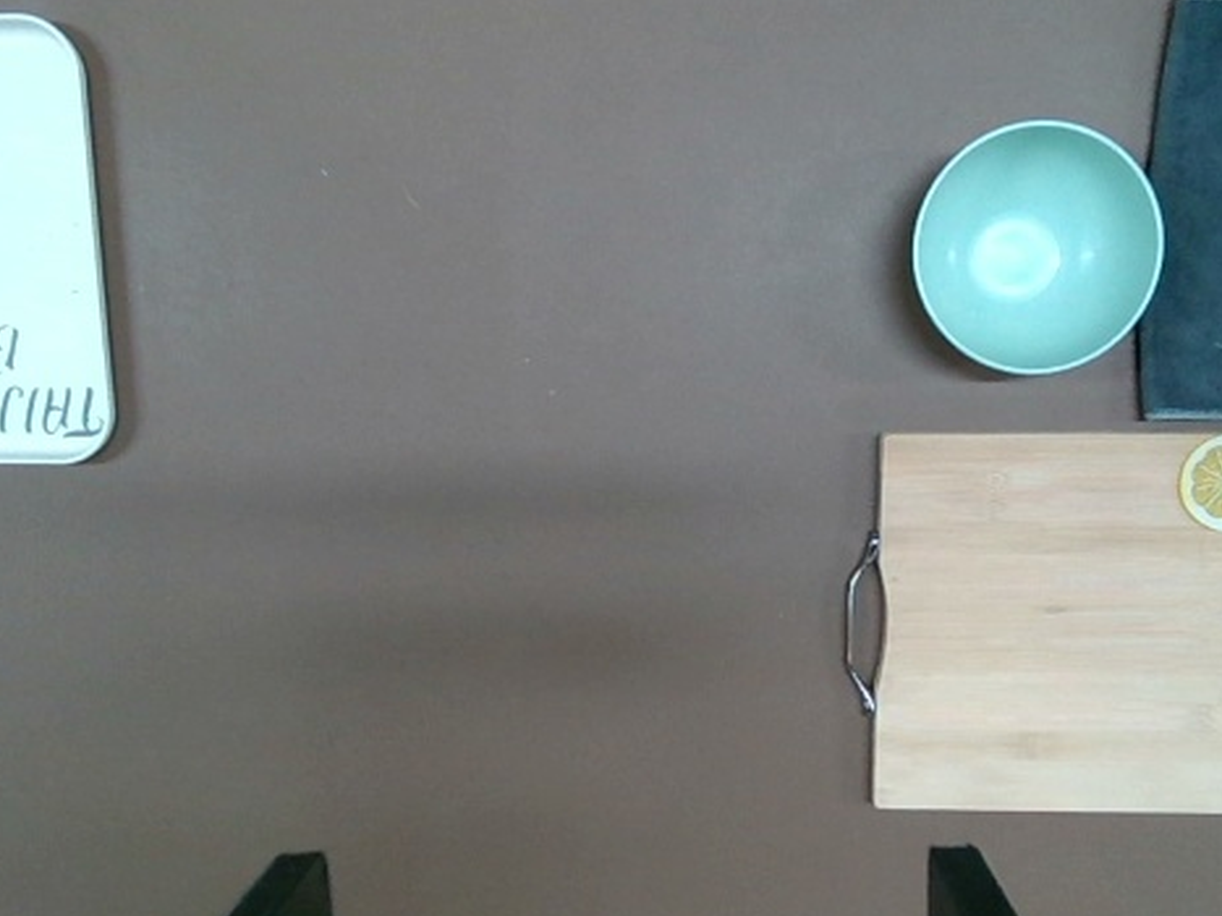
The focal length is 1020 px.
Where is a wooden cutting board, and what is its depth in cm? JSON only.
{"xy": [1079, 637], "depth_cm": 61.7}
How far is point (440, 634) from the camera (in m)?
0.642
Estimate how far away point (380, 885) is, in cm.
67.0
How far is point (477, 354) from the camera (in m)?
0.614
